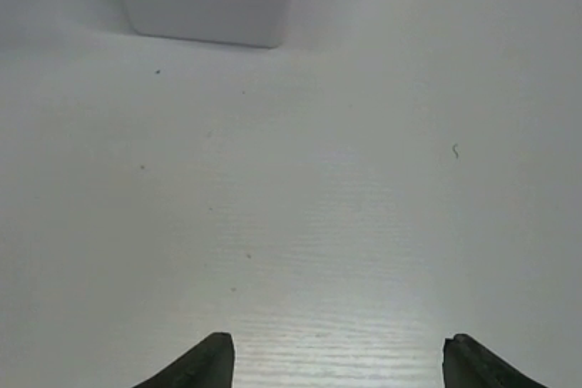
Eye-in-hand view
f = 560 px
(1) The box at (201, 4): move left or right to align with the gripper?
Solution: right
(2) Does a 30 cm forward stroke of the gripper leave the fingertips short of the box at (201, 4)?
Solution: no
